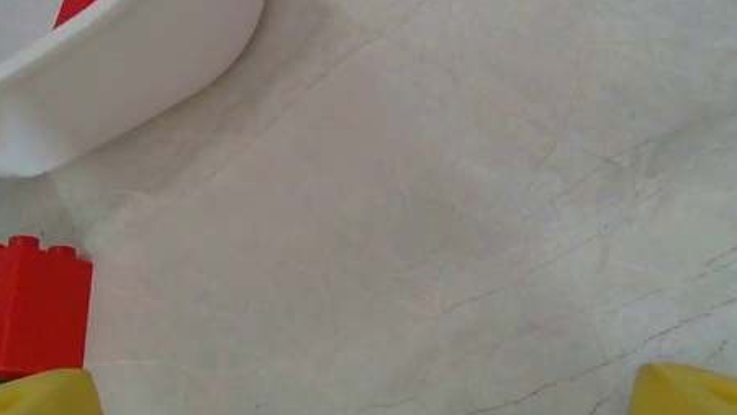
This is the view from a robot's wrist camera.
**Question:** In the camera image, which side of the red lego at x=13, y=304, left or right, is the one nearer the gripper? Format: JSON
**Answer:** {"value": "right"}

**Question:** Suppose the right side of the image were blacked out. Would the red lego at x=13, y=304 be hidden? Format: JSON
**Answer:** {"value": "no"}

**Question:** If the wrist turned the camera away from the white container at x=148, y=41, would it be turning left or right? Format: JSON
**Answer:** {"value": "right"}

